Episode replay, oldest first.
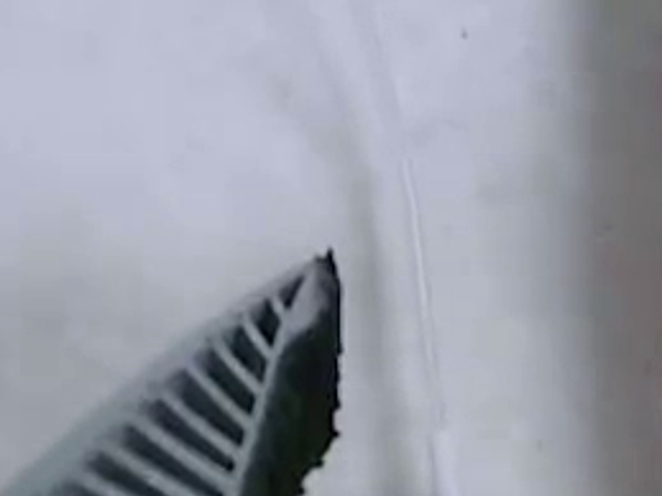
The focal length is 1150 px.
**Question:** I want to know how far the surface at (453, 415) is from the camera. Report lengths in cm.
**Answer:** around 19.4 cm

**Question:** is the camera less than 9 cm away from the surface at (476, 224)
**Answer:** no

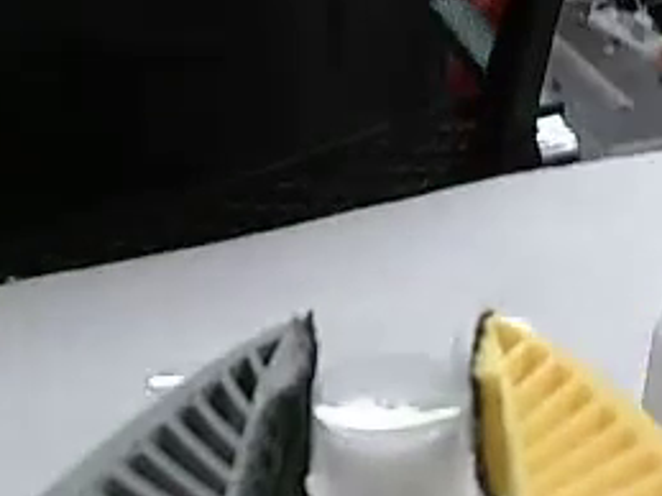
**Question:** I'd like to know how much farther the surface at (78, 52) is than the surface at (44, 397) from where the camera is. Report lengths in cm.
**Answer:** around 11.8 cm

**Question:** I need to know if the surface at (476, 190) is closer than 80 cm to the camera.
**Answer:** yes

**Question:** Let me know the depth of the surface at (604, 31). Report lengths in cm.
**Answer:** around 188.0 cm

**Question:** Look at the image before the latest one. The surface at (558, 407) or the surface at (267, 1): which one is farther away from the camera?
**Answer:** the surface at (267, 1)

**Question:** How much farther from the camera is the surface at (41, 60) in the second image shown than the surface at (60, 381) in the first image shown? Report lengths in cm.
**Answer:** 32.8 cm

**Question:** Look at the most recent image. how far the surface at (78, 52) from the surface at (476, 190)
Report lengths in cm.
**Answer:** around 19.5 cm

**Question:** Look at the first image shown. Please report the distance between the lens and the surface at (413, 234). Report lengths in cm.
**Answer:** around 20.7 cm

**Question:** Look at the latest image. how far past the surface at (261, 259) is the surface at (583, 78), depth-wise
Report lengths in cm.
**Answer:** around 130.3 cm

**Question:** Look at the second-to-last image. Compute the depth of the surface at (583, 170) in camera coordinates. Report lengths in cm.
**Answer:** around 20.6 cm

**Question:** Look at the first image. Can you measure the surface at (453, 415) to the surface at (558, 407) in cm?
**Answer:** around 1.7 cm

